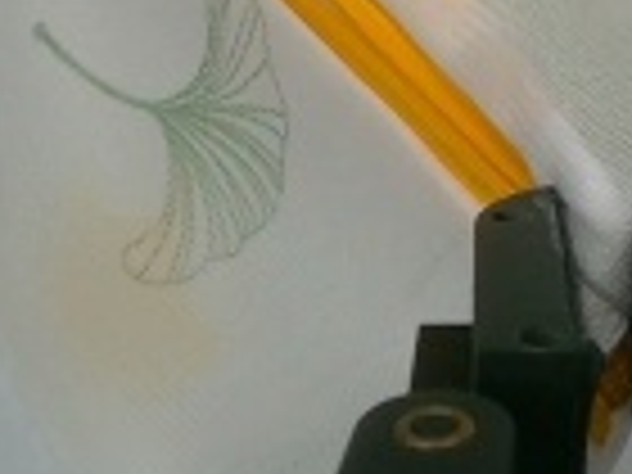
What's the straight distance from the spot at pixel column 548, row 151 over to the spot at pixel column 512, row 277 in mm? 34
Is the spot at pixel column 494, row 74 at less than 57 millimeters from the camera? no
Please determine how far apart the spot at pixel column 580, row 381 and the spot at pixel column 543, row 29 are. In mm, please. 66
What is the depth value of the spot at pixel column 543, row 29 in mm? 128
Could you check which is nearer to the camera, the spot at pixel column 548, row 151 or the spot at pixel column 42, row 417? spot at pixel column 548, row 151
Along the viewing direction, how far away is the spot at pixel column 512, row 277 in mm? 87
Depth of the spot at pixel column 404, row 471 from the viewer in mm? 67
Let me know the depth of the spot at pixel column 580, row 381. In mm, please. 75
